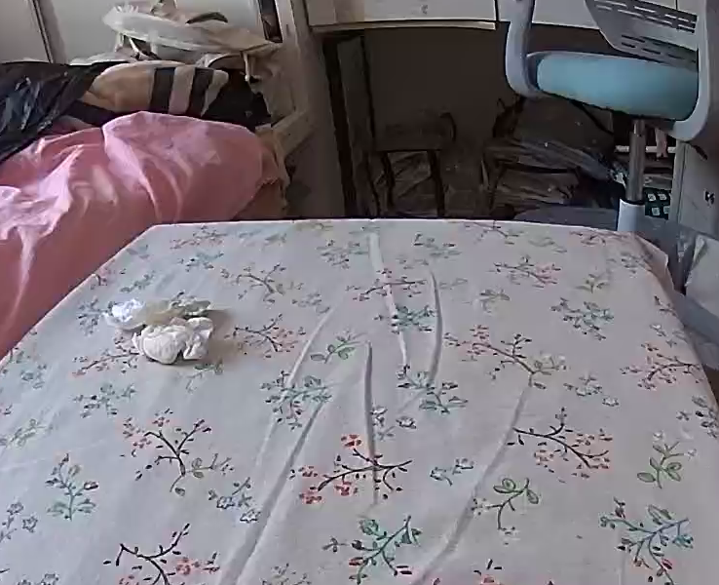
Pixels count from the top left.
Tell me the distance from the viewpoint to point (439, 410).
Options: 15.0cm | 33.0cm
33.0cm
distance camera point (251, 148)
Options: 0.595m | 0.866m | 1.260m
0.866m
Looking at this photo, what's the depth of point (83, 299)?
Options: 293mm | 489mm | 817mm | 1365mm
489mm
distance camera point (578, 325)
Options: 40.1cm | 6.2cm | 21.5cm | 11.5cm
40.1cm
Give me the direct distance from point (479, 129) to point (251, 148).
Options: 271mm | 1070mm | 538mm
1070mm
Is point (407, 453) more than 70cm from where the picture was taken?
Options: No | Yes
No
